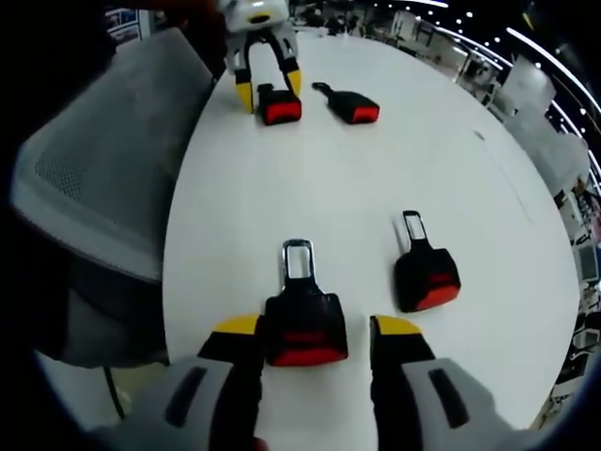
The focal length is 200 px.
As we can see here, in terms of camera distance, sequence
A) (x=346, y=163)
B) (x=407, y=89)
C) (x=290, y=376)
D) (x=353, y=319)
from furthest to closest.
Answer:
(x=407, y=89), (x=346, y=163), (x=353, y=319), (x=290, y=376)

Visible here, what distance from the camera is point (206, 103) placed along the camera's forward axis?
0.950 ft

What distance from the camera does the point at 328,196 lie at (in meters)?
0.18

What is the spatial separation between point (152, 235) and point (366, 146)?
0.844 ft

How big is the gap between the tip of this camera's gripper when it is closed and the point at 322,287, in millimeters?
28

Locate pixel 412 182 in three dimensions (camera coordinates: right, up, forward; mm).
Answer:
(122, 55, 202)

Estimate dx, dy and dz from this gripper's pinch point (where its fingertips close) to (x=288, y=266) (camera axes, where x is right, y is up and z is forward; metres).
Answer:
(-0.018, 0.036, 0.019)

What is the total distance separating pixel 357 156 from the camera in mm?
212

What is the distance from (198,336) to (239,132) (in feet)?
0.75

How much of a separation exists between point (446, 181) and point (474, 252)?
0.10 metres

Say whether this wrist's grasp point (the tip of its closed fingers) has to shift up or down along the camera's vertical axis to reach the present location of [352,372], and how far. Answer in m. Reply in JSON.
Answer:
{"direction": "down", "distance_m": 0.041}

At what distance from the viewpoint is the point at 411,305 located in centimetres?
12.6

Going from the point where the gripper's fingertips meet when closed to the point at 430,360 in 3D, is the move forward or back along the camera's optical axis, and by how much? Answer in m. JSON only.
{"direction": "back", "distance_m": 0.070}

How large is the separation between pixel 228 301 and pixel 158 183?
0.16 metres

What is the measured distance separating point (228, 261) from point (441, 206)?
9.00 inches

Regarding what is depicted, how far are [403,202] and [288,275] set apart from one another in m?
0.14

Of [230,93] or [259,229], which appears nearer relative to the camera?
[259,229]

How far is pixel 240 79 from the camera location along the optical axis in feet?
0.65

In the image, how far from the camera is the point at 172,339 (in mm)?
112

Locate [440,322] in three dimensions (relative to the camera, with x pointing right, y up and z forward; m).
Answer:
(0.119, -0.082, 0.133)

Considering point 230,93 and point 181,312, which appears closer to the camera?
point 181,312

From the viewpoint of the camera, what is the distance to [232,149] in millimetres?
205

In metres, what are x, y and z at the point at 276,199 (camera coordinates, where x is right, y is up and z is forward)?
(-0.028, 0.028, 0.176)

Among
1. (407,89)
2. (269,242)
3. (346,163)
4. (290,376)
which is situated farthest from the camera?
(407,89)

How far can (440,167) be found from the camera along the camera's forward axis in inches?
8.86

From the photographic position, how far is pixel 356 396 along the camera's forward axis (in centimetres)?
10.6

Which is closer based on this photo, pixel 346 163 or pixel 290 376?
pixel 290 376
